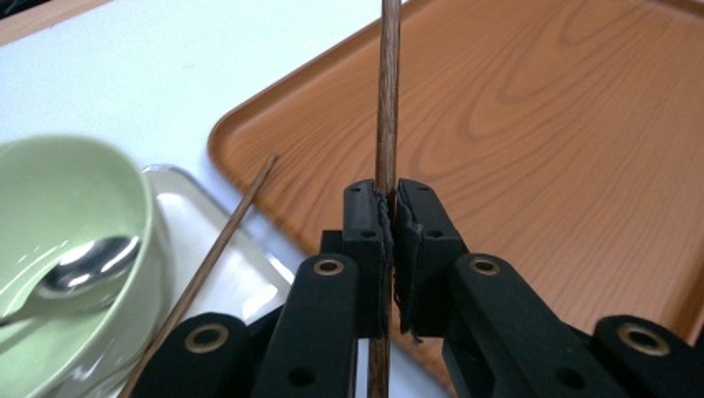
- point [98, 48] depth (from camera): 12.0 in
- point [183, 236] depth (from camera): 7.9 in
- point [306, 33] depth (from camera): 12.2 in
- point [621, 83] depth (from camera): 10.2 in
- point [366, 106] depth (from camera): 9.9 in
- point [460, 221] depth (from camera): 7.9 in
